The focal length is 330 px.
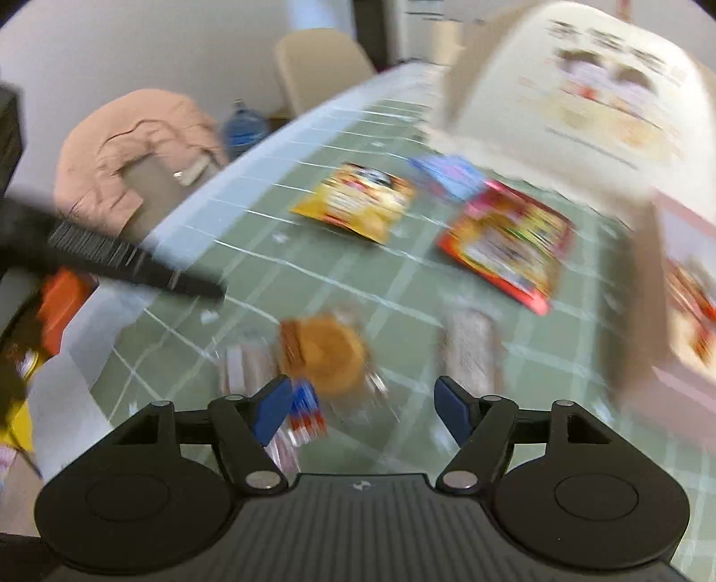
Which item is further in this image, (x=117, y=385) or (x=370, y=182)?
(x=370, y=182)

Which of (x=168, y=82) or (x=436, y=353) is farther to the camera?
(x=168, y=82)

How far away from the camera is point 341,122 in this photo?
455 mm

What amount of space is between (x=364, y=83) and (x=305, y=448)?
698 millimetres

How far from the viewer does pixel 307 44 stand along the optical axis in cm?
80.5

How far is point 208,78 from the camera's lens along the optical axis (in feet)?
4.94

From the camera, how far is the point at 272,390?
10.4 centimetres

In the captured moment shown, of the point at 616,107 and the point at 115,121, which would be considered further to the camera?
the point at 115,121

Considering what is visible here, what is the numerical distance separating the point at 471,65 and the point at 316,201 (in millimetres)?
533

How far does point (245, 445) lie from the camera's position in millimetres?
66

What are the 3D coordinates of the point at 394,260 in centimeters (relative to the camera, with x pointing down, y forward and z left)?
(-3.2, 26.0, -2.5)

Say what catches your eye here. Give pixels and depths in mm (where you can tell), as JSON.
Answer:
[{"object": "pale clear packet", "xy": [241, 366]}, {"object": "green grid tablecloth", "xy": [402, 278], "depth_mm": 249}, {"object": "orange bun packet", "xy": [324, 352]}, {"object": "brown bar packet", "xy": [470, 349], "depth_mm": 206}]

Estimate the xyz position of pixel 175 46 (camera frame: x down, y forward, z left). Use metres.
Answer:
(-1.417, 1.214, 1.044)

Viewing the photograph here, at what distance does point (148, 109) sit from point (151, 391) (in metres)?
0.86

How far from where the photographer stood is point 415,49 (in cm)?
294.6

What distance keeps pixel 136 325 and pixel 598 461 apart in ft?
1.04

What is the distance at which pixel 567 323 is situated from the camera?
0.681ft

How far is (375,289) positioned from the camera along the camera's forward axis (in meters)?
0.24
